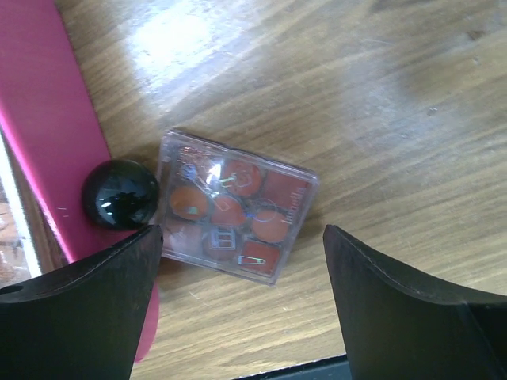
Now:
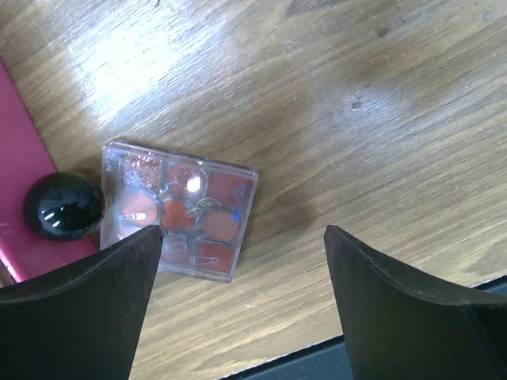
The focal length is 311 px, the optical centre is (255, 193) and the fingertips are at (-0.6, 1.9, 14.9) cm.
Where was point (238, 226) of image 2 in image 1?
[289, 228]
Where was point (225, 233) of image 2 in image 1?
[275, 234]
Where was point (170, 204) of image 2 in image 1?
[224, 201]
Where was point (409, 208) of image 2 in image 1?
[470, 225]
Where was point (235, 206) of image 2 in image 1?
[290, 208]
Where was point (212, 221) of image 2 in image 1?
[264, 221]
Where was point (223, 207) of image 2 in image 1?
[278, 208]
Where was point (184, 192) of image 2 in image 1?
[240, 190]
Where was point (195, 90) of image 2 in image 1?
[263, 85]
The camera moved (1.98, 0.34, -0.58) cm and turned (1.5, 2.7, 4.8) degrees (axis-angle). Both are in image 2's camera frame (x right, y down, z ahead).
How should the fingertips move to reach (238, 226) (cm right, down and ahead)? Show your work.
Match in image 1: (289, 228)
Lens distortion: small
Without the rotation = (289, 228) rotated by (-1.5, -2.7, -4.8) degrees = (277, 234)
Shift in x = 277 − 238 = 39 px
Pixels from centre = 277 − 255 = 22 px
Depth = (focal length × move right − pixels from centre × move ahead) / shift = (311 × 1.98 − 22 × (-0.58)) / 39 = (615.78 − (-12.76)) / 39 = 628.54 / 39 = 16.1 cm
Right of the camera = (x − centre x) × depth / focal length = (238 − 255) × 16.1 / 311 = -0.9 cm
Down from the camera = (y − centre y) × depth / focal length = (226 − 193) × 16.1 / 311 = 1.7 cm
Offset = (right, down, depth) − fingertips = (-0.9, 1.7, 16.1) − (-0.6, 1.9, 14.9) = (-0.3, -0.2, 1.2) cm
Between the fingers? maybe
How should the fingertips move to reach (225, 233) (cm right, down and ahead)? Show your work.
Match in image 1: (275, 234)
Lens distortion: small
Without the rotation = (275, 234) rotated by (-1.5, -2.7, -4.8) degrees = (264, 241)
Shift in x = 264 − 225 = 39 px
Pixels from centre = 264 − 255 = 9 px
Depth = (focal length × move right − pixels from centre × move ahead) / shift = (311 × 1.98 − 9 × (-0.58)) / 39 = (615.78 − (-5.22)) / 39 = 621 / 39 = 15.9 cm
Right of the camera = (x − centre x) × depth / focal length = (225 − 255) × 15.9 / 311 = -1.5 cm
Down from the camera = (y − centre y) × depth / focal length = (233 − 193) × 15.9 / 311 = 2.0 cm
Offset = (right, down, depth) − fingertips = (-1.5, 2.0, 15.9) − (-0.6, 1.9, 14.9) = (-0.9, 0.1, 1.0) cm
Between the fingers? maybe
